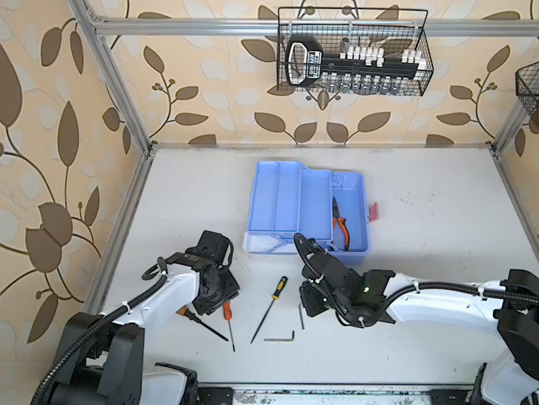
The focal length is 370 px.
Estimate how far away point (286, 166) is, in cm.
102.6
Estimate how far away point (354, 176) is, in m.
1.072
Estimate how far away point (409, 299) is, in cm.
56.3
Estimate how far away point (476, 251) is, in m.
0.985
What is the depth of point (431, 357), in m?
0.825
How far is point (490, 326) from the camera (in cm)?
47.1
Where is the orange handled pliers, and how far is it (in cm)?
(337, 220), 103.2 cm
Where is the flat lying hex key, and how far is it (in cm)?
(291, 339), 84.2 cm
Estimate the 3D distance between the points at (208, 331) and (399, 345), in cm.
43.7
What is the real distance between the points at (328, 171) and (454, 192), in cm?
39.1
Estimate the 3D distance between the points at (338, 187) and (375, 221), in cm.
17.3
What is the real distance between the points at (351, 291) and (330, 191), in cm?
37.7
